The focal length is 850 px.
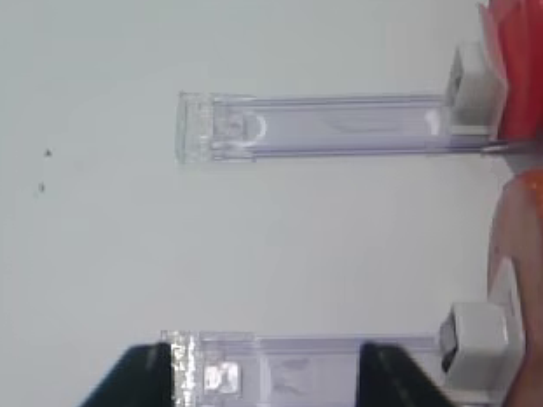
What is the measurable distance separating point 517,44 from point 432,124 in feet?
0.209

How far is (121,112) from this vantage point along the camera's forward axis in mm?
414

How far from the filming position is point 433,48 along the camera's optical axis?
0.429 metres

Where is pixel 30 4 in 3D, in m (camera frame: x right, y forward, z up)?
(-0.131, 0.461, 0.108)

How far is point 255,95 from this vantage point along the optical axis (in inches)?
16.40

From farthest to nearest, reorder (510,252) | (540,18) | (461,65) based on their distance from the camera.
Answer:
1. (461,65)
2. (540,18)
3. (510,252)

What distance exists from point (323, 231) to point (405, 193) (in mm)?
42

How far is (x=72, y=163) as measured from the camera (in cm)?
39.8

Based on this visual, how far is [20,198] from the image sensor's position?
0.388m

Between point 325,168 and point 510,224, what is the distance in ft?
0.381

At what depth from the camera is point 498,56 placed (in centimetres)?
36.6

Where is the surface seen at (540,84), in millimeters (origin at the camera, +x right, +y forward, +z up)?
(107, 343, 47)

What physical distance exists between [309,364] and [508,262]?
0.295ft

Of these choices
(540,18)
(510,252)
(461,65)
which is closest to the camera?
(510,252)

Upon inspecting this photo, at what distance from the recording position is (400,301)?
1.149 feet

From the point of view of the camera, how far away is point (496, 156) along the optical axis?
15.36 inches

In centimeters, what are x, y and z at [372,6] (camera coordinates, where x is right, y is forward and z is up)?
(5.3, 44.8, 10.4)

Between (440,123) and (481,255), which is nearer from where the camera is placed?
(481,255)

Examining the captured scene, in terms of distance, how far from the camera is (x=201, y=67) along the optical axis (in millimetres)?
429

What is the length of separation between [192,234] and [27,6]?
0.587 feet

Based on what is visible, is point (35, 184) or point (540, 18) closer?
point (540, 18)
